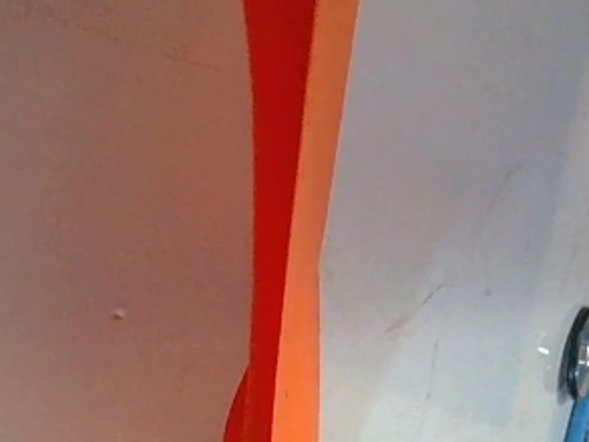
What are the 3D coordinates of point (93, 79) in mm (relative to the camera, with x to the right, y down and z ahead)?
(-29, -20, 113)

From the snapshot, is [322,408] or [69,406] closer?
[69,406]

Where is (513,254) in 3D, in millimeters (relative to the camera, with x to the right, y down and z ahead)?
(77, 12, 282)

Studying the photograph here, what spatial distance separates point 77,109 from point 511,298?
0.213 metres

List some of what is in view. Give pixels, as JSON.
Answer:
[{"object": "sheet", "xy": [288, 189]}]

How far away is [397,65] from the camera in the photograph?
0.187 metres

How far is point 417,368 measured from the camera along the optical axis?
0.759 ft

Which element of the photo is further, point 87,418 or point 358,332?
point 358,332

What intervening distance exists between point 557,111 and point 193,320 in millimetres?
198

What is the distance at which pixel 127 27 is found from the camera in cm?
11.7

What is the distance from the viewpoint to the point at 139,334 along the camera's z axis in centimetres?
13.0

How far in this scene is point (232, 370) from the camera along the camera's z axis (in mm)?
154

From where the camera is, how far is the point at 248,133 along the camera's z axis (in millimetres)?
145

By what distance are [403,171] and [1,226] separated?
11.7cm

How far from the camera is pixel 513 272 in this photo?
286 mm

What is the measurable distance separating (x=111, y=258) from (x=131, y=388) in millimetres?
24

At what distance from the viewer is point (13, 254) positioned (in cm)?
10.7

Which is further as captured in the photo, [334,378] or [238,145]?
[334,378]
